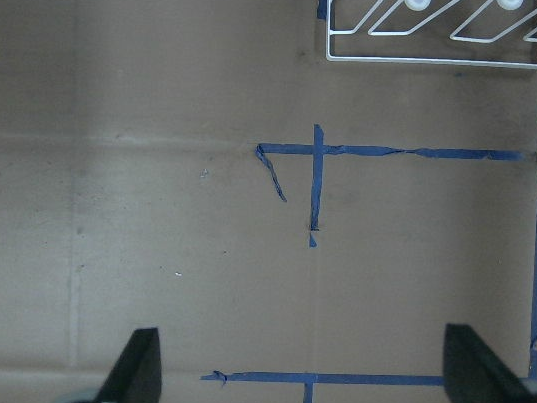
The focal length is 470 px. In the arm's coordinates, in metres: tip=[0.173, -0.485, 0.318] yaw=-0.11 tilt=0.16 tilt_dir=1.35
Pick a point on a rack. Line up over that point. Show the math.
Rack: pixel (438, 58)
Where the gripper would land: (272, 239)
Offset right in the image ≈ 0.175 m
Offset up in the image ≈ 0.185 m
Image right, in the arm's axes = (cos(yaw), sin(yaw)) = (cos(-0.11), sin(-0.11)) = (0.994, -0.110)
Image up, in the arm's axes = (-sin(yaw), cos(yaw)) = (0.110, 0.994)
Move = offset right * image right + offset up * image up = 0.175 * (0.994, -0.110) + 0.185 * (0.110, 0.994) = (0.194, 0.165) m
Target = tip + move = (0.173, -0.485) + (0.194, 0.165) = (0.367, -0.320) m
Distance to move = sqrt(0.194^2 + 0.165^2) = 0.255 m
Lined up already (within 0.02 m)? 0.255 >= 0.02, so no
